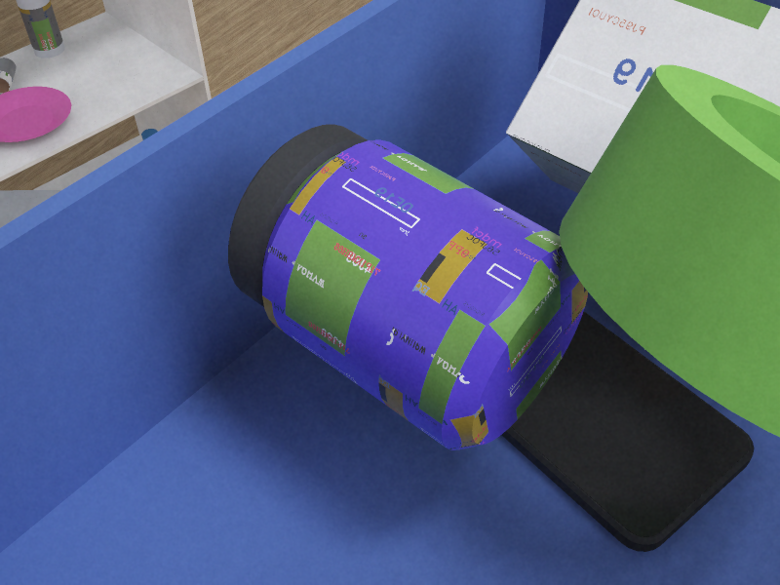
Q: Estimate depth: the jar located at (x=407, y=282). In cm, please.
A: 24.6 cm
Q: Estimate depth: pixel (x=519, y=465). In cm, please.
A: 34.7 cm
Q: Estimate depth: pixel (x=19, y=552). In cm, please.
A: 32.7 cm
Q: Estimate depth: pixel (x=475, y=544). In cm, please.
A: 32.5 cm
Q: Estimate depth: pixel (x=235, y=190). In cm, please.
A: 33.4 cm
Q: Estimate depth: pixel (x=69, y=161). In cm, please.
A: 191.1 cm
Q: Range to pixel (x=611, y=476)? In cm, please.
A: 33.3 cm
